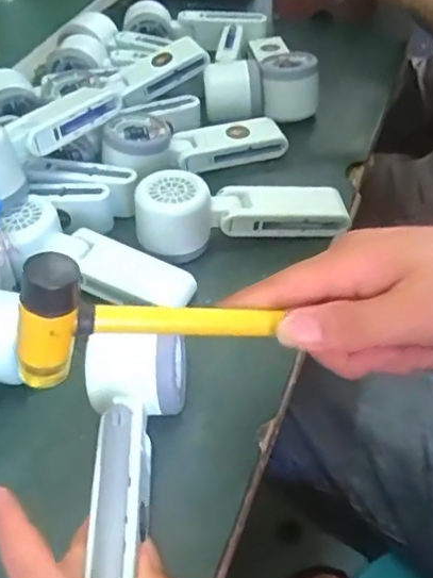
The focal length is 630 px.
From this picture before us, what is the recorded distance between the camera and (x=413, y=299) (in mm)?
290

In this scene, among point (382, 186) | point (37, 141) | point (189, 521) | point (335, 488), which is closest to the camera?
point (189, 521)

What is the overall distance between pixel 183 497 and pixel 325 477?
10.82 inches

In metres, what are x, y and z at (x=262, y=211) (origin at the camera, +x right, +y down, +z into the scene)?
(0.036, -0.061, 0.487)

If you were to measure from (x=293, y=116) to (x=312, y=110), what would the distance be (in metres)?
0.021

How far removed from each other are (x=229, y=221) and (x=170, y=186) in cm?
5.3

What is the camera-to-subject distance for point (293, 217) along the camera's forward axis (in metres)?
0.489

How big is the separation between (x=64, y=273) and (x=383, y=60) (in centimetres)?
59.0

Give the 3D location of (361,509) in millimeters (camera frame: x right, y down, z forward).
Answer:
(135, 204, 597)

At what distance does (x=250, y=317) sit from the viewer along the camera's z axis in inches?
12.01

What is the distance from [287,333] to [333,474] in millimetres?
352

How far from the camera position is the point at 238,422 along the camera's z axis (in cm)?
39.4

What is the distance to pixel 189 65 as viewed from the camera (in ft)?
2.043

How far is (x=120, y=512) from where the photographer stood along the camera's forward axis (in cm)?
31.7

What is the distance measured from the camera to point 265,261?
1.624 feet

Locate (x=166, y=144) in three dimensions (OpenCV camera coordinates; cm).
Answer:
(-4.3, -12.6, 53.9)

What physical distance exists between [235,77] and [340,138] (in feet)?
0.392

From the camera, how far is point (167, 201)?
46.7cm

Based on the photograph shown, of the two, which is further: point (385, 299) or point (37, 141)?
point (37, 141)

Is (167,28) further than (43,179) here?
Yes

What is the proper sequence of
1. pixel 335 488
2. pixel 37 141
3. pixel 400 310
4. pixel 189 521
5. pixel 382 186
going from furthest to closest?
1. pixel 382 186
2. pixel 335 488
3. pixel 37 141
4. pixel 189 521
5. pixel 400 310

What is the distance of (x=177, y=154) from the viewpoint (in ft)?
1.825
